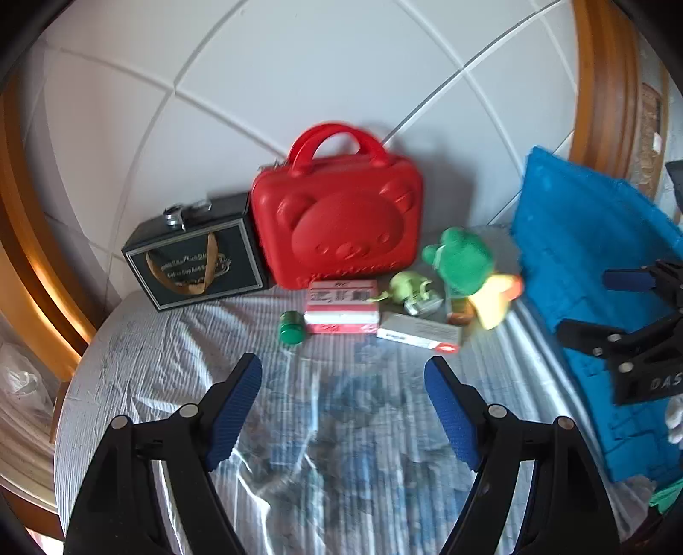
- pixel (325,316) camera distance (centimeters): 40
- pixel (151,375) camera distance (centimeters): 36
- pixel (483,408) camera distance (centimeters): 7
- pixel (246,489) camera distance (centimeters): 24
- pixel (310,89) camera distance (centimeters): 37
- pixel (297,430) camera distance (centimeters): 31
